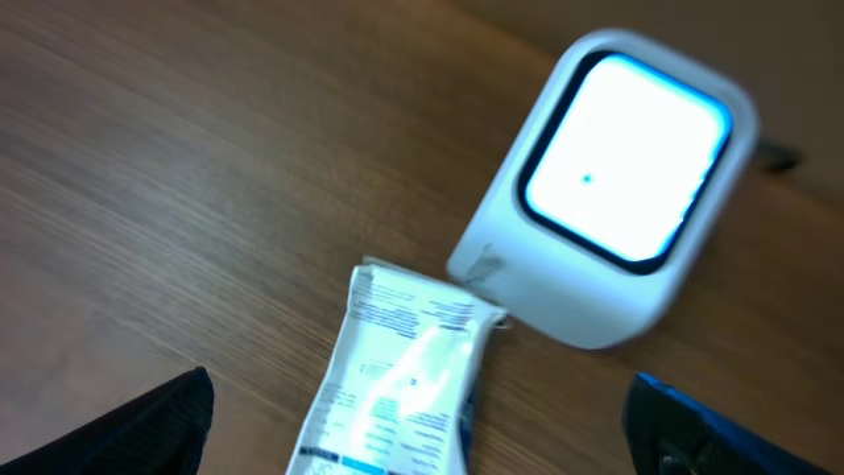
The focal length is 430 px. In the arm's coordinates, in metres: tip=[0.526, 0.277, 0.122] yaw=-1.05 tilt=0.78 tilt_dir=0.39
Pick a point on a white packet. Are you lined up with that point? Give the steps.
White packet: at (383, 421)
Spot straight below the gripper: (387, 391)
Offset right in the image ~ -0.002 m
Offset up in the image ~ -0.013 m
Image right, in the arm's axes = (cos(yaw), sin(yaw)) = (cos(-1.05), sin(-1.05)) = (0.498, -0.867)
Image up, in the arm's axes = (-sin(yaw), cos(yaw)) = (0.867, 0.498)
Move = offset right * image right + offset up * image up = -0.002 * (0.498, -0.867) + (-0.013) * (0.867, 0.498) = (-0.012, -0.005) m
New position = tip + move = (0.526, 0.277) + (-0.012, -0.005) = (0.514, 0.272) m
Length of the move = sqrt((-0.012)**2 + (-0.005)**2) = 0.013 m
Lined up (within 0.02 m)? 0.013 < 0.02, so yes
